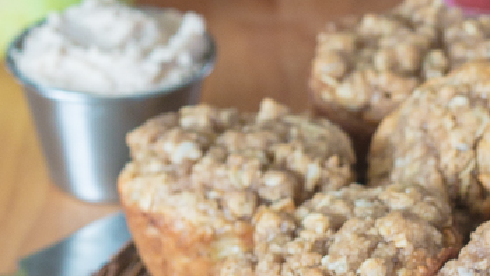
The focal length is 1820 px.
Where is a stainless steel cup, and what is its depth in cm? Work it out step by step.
Position in the image: (97, 125)
Opposite edges: (41, 145), (214, 63)
Size in pixels = sqrt((214 - 41)^2 + (145 - 63)^2) = 191 px
True size ≈ 6.4 cm
Depth = focal length * true size / size in pixels = 1820 * 6.4 / 191 = 61.0 cm
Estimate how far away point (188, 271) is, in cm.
51.1
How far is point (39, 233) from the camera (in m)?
0.625
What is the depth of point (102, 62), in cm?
60.4
